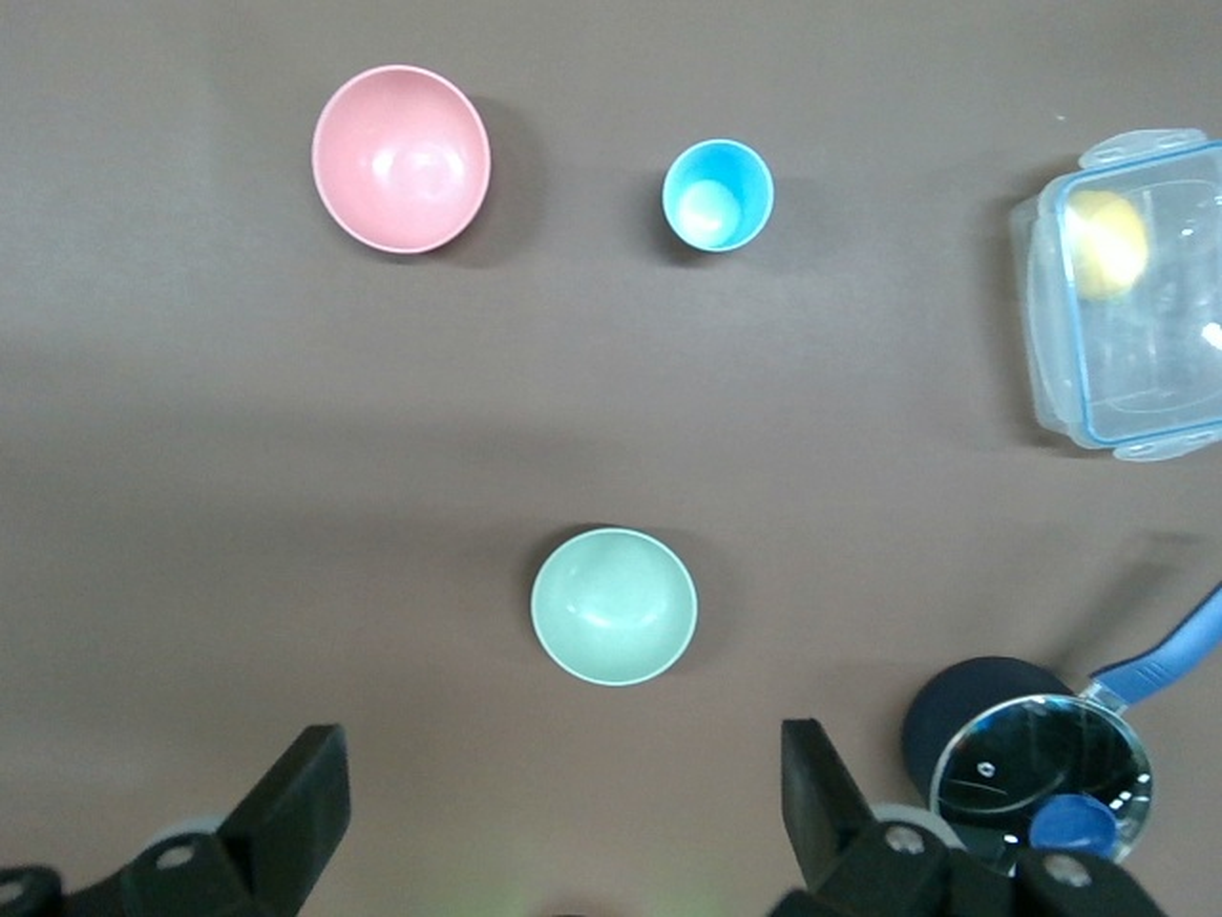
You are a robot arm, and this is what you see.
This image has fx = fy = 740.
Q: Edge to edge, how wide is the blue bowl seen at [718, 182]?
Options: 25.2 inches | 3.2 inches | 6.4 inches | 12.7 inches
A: 3.2 inches
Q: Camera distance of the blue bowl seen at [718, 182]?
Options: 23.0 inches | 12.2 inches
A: 23.0 inches
